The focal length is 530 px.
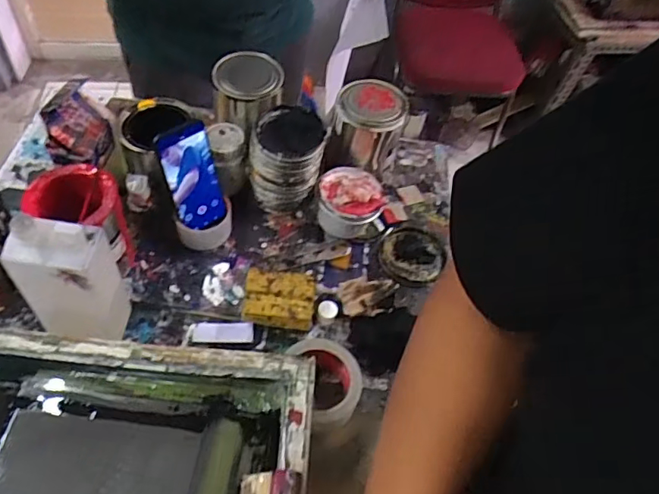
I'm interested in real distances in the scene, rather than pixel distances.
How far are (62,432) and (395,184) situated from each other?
0.624m

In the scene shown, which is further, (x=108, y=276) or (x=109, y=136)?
(x=109, y=136)

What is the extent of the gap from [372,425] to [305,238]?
0.932ft

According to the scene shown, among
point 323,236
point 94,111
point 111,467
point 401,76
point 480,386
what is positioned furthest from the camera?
point 401,76

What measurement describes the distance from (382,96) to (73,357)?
566mm

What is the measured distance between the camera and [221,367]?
1.975 ft

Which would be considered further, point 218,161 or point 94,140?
point 218,161

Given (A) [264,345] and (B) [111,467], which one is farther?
(A) [264,345]

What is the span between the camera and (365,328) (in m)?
0.731

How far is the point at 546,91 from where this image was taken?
2.356 m

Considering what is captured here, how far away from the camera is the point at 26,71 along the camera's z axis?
2165 mm

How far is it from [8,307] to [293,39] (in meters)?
0.782

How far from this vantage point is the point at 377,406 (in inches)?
27.24

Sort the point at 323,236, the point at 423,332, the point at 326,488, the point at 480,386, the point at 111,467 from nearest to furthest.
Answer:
1. the point at 480,386
2. the point at 423,332
3. the point at 111,467
4. the point at 326,488
5. the point at 323,236

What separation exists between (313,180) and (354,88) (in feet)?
0.523

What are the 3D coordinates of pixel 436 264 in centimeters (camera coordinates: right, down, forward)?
(15.9, 2.6, 82.3)

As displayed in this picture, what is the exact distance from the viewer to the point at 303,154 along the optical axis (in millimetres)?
725

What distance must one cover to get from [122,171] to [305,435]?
48.4cm

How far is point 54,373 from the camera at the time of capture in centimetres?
62.5

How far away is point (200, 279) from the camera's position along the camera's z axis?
735 mm

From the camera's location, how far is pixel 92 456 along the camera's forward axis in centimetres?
57.3

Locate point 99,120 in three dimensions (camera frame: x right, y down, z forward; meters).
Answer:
(-0.323, -0.177, 0.699)

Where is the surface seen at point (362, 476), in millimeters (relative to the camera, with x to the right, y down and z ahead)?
(36, 270, 643)
